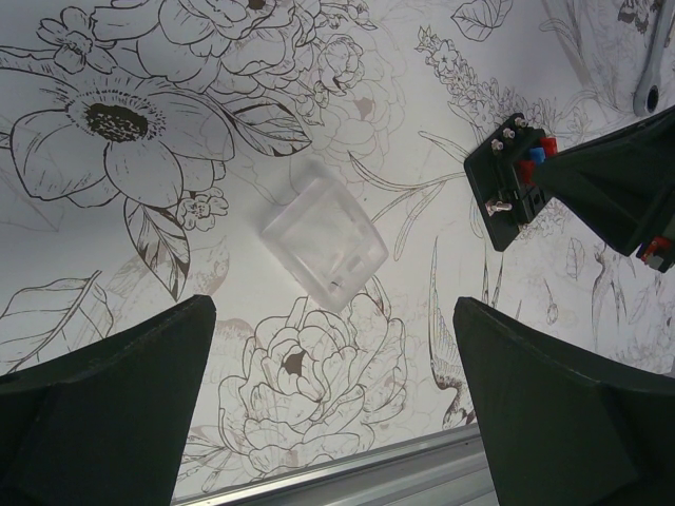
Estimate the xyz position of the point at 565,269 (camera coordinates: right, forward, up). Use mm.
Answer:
(220, 397, -14)

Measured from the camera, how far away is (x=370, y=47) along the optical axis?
23.1 centimetres

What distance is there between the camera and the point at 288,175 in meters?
0.218

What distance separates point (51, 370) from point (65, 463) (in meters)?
0.019

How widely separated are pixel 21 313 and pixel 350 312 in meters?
0.165

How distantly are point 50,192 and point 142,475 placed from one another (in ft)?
0.402

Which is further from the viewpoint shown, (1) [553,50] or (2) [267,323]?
(1) [553,50]

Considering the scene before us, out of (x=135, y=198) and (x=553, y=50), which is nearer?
(x=135, y=198)

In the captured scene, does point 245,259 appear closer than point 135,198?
No

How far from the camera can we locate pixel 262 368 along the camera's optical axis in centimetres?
23.0

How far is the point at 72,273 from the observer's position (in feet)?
0.562

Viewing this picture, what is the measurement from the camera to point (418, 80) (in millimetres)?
254

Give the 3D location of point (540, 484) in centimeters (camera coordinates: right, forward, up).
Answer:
(4.3, 8.7, -4.9)

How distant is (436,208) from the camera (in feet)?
0.927

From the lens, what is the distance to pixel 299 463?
258 mm

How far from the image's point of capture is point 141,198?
0.181 meters

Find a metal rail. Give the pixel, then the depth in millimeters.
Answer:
(348, 472), 286 millimeters

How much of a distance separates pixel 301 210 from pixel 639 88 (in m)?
0.397

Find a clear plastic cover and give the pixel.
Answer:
[323,241]
